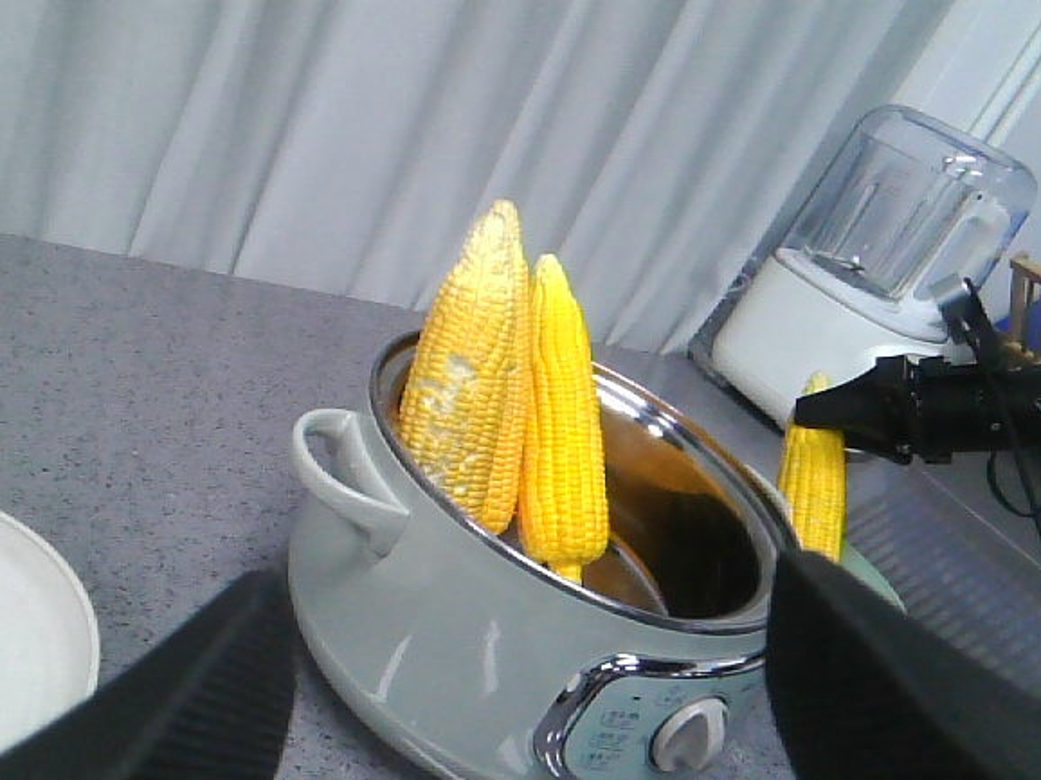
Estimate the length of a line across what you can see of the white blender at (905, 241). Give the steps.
Physical size ≈ 35.2 cm
Opposite edges: (782, 424), (975, 139)
Size in pixels = √((975 − 782)² + (424 − 139)²) = 344 px
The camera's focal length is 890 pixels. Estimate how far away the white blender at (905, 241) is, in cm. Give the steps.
Depth = focal length × physical size ÷ size in pixels = 890 × 35.2 ÷ 344 = 91.1 cm
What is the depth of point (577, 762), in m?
0.368
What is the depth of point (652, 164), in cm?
92.3
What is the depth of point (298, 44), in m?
0.678
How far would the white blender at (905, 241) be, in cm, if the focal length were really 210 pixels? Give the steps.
Depth = focal length × physical size ÷ size in pixels = 210 × 35.2 ÷ 344 = 21.5 cm
